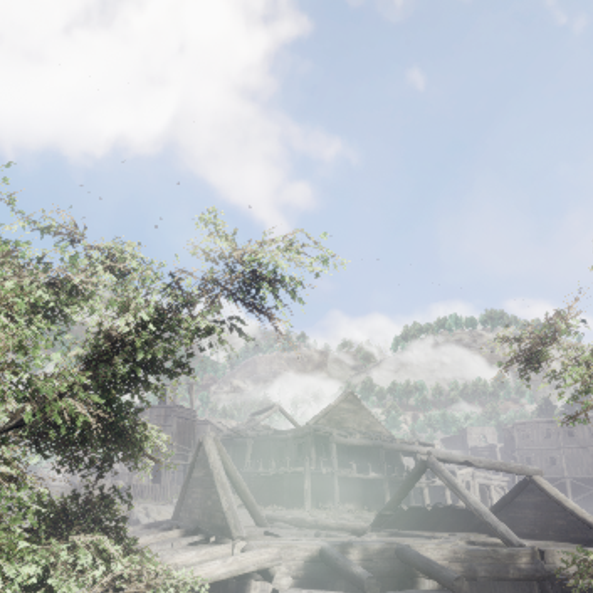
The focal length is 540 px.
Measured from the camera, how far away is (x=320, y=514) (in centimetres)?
3304

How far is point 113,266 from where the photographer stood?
9728mm

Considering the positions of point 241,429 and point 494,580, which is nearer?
point 494,580

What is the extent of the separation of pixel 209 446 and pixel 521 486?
13924mm

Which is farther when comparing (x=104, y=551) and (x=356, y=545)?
(x=356, y=545)

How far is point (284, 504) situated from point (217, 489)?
67.6 feet

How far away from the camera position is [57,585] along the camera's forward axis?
7991 mm

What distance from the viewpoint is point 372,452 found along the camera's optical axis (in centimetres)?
4202

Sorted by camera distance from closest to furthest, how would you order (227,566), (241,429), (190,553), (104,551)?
1. (104,551)
2. (227,566)
3. (190,553)
4. (241,429)

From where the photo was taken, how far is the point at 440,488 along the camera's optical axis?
4685cm

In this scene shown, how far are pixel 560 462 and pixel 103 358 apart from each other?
61.1 meters

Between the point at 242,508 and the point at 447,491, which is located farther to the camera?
the point at 447,491

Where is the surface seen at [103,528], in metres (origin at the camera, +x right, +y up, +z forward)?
(-3.70, -4.44, 9.74)

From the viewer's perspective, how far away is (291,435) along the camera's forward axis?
131ft

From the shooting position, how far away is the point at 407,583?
15.1m

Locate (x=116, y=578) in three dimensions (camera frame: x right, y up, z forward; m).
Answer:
(-3.07, -4.80, 8.69)

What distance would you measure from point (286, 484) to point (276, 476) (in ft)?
6.56

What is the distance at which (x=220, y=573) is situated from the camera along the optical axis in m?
11.5

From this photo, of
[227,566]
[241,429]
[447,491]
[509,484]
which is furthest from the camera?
[509,484]

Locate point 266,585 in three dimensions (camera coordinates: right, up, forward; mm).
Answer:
(-869, -7463, 13719)

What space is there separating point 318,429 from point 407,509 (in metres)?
14.4

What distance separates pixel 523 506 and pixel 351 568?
13.6 metres

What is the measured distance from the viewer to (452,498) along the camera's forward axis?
45.9 m
